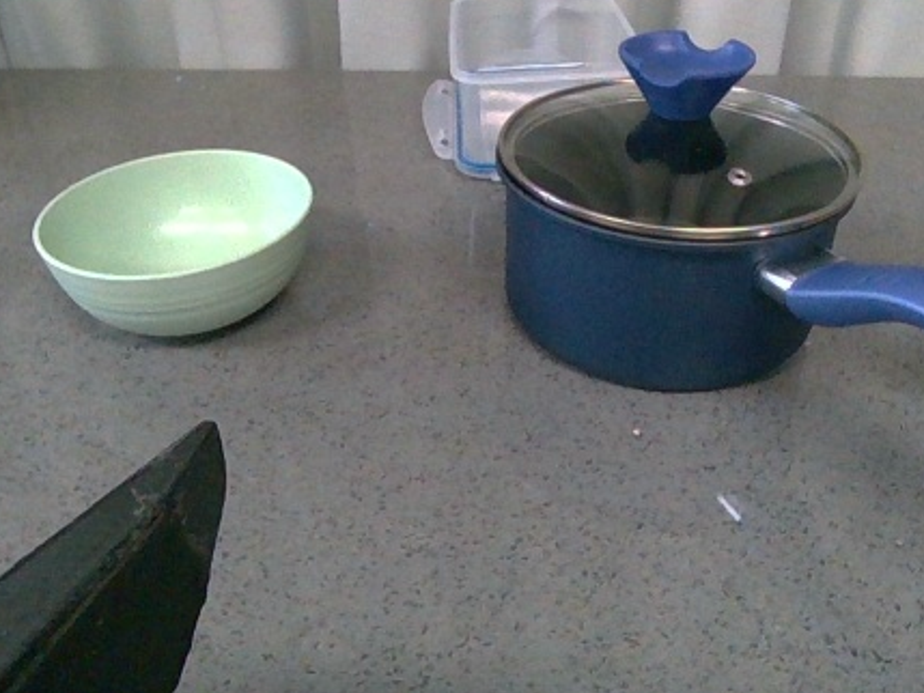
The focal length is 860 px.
Which is nearer the gripper, the lidded pot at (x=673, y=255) or the green bowl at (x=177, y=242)? Answer in JSON.
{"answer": "lidded pot"}
